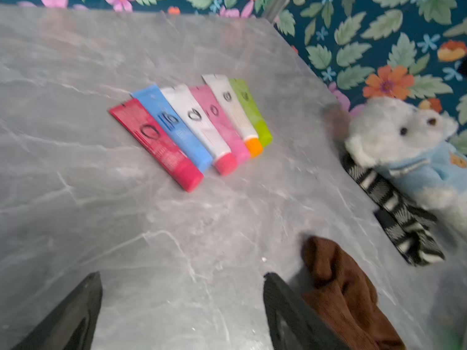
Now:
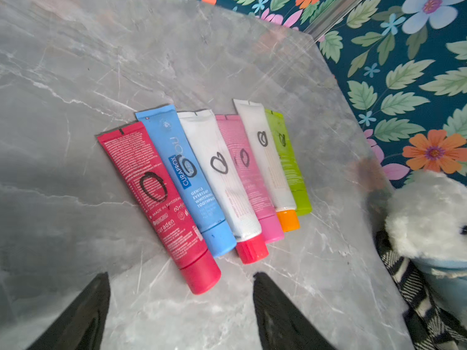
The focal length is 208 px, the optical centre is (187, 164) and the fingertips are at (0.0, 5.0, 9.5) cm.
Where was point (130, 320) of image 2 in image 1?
[149, 211]
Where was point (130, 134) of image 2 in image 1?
[129, 105]
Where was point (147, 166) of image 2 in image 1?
[143, 121]
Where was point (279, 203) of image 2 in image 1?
[244, 134]
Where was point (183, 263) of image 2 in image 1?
[176, 172]
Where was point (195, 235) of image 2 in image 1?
[182, 154]
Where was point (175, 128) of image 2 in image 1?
[159, 98]
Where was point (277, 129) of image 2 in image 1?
[239, 89]
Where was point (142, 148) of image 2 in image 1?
[139, 112]
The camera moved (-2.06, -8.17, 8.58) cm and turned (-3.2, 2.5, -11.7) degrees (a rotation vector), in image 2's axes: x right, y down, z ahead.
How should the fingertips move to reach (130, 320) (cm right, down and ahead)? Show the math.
In image 1: (149, 211)
Lens distortion: small
Without the rotation = (149, 211) rotated by (3.2, -2.5, 11.7) degrees = (132, 190)
Shift in y = 190 − 320 = -130 px
Pixels from centre = 190 − 164 = 26 px
Depth = (focal length × move down − pixels from centre × move ahead) ÷ shift = (208 × (-8.17) − 26 × 8.58) ÷ (-130) = (-1699.36 − 223.08) ÷ (-130) = -1922.44 ÷ (-130) = 14.8 cm
Right of the camera ≈ -4.0 cm
Down from the camera ≈ 10.4 cm
Offset = (right, down, depth) − fingertips = (-4.0, 10.4, 14.8) − (0.0, 5.0, 9.5) = (-4.0, 5.4, 5.3) cm
Between the fingers? no
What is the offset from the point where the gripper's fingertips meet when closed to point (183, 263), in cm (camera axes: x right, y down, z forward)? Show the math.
In image 1: (176, 172)
Lens distortion: small
Without the rotation = (176, 172) rotated by (3.2, -2.5, 11.7) degrees = (167, 157)
Shift in y = 157 − 263 = -106 px
Pixels from centre = 157 − 164 = -7 px
Depth = (focal length × move down − pixels from centre × move ahead) ÷ shift = (208 × (-8.17) − (-7) × 8.58) ÷ (-106) = (-1699.36 − (-60.06)) ÷ (-106) = -1639.3 ÷ (-106) = 15.5 cm
Right of the camera ≈ -0.3 cm
Down from the camera ≈ 6.9 cm
Offset = (right, down, depth) − fingertips = (-0.3, 6.9, 15.5) − (0.0, 5.0, 9.5) = (-0.3, 1.9, 6.0) cm
Between the fingers? no
